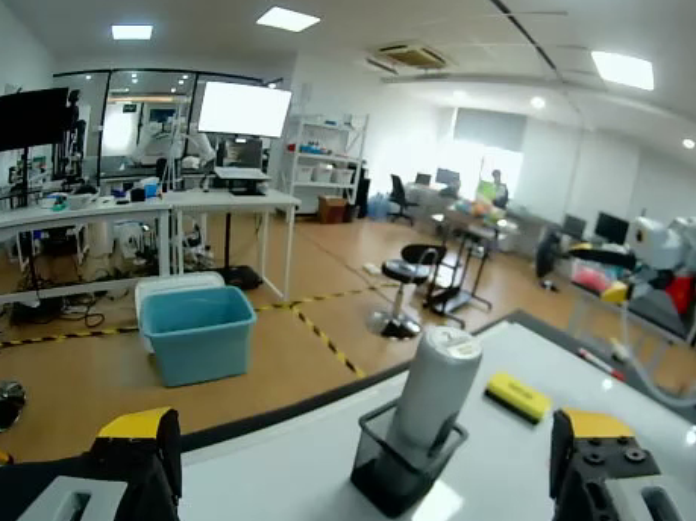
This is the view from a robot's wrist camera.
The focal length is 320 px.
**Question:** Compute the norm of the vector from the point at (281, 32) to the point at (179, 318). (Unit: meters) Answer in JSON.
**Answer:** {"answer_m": 3.7}

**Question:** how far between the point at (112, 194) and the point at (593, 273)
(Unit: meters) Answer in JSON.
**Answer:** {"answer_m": 2.7}

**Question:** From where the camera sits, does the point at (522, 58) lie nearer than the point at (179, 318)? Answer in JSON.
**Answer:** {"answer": false}

